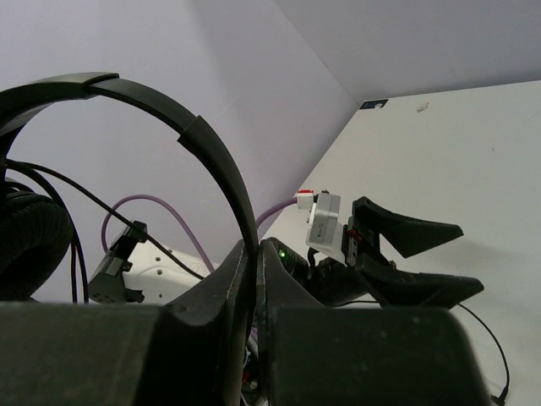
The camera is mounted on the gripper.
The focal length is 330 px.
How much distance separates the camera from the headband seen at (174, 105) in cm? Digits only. 10.8
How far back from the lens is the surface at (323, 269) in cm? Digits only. 40.0
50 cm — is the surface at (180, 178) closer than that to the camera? No
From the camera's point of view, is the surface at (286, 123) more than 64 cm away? Yes
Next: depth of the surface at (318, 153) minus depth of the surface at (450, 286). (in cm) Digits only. 75.5
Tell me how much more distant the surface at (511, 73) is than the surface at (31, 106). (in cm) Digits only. 55.4
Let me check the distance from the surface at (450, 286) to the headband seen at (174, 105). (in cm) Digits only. 31.1
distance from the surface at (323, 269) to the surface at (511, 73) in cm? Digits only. 60.6
